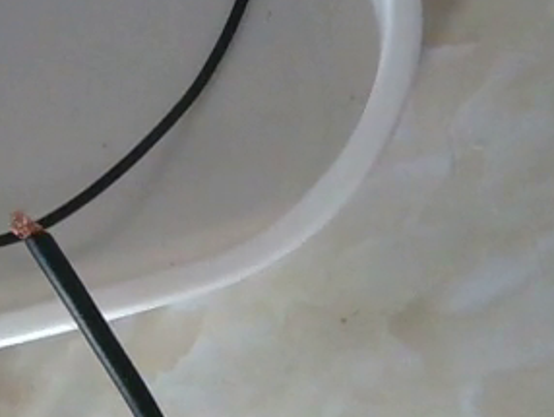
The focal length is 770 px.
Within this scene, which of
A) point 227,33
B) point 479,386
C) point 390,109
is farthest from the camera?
point 227,33

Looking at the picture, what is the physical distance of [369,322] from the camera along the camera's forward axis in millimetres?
185

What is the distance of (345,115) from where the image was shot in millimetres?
196

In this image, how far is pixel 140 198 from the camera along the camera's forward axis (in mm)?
199

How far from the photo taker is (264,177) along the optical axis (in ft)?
0.641

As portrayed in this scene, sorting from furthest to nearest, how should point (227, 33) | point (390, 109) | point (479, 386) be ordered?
1. point (227, 33)
2. point (479, 386)
3. point (390, 109)

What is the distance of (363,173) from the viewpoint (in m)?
0.127

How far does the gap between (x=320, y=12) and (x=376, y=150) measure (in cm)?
8.6

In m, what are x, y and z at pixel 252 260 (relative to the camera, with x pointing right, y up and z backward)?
(-0.004, -0.009, -0.126)

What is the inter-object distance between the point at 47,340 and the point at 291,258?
6.7 centimetres

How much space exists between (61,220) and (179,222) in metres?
0.032

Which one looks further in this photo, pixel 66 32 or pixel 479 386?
pixel 66 32

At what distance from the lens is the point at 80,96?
206 mm

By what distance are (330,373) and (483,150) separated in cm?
6.5

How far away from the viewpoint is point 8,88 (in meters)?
0.210

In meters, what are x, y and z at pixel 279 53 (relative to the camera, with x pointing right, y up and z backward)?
(0.000, 0.040, -0.201)

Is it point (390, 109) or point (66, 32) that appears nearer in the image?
point (390, 109)

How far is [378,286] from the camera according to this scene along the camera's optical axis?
7.35 inches

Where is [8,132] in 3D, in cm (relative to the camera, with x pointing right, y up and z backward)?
(-7.5, 2.1, -20.7)

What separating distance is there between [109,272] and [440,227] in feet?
0.273

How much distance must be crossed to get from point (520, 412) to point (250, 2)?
0.121 metres

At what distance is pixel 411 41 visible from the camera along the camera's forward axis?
0.131 m
